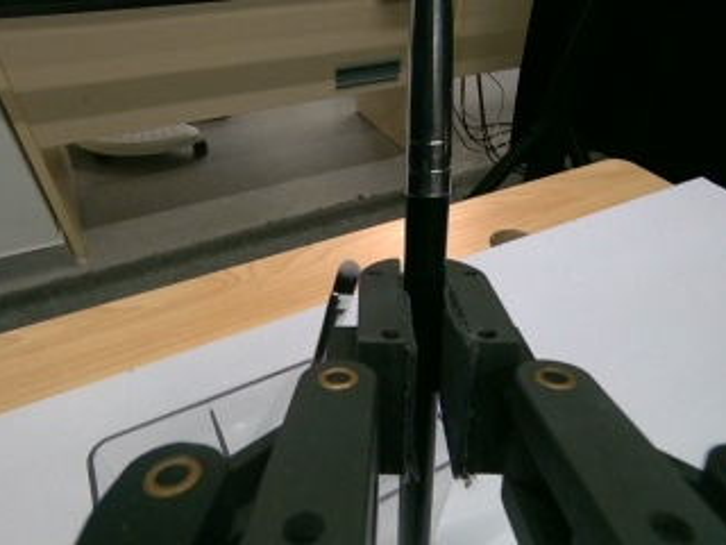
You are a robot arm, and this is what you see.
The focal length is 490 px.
Let me know the depth of the surface at (110, 278). Reply in plain English. -> Looks like 4.3 feet.
Which one is closer up, the surface at (588, 205) or the surface at (325, 96)? Reply in plain English. -> It looks like the surface at (588, 205) is nearer.
Is the surface at (157, 375) more than 2 feet from where the picture was taken? Answer yes or no. -> no
What depth does the camera see the surface at (232, 205) at? Reply in plain English. -> Its depth is about 5.2 feet.
The surface at (588, 205) is how far from the surface at (543, 146)? Reply in plain English. -> It comes to 3.5 feet.
